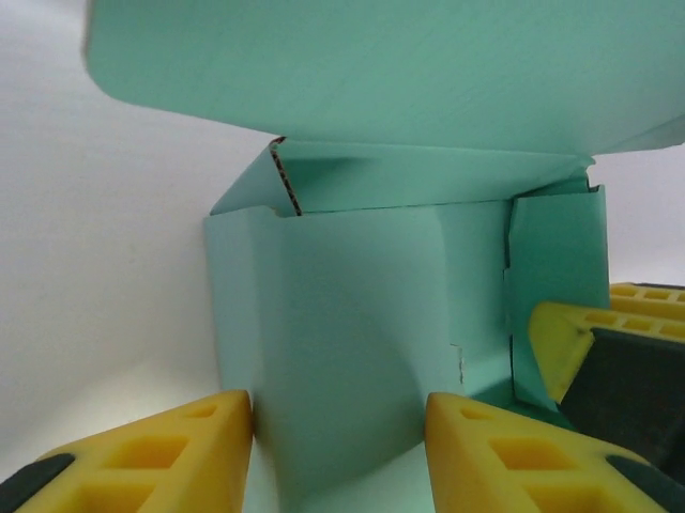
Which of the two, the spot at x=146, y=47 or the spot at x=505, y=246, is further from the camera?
The spot at x=505, y=246
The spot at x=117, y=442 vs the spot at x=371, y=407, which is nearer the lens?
The spot at x=117, y=442
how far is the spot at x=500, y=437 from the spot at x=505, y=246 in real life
0.134 m
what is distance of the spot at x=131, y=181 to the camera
0.107 m
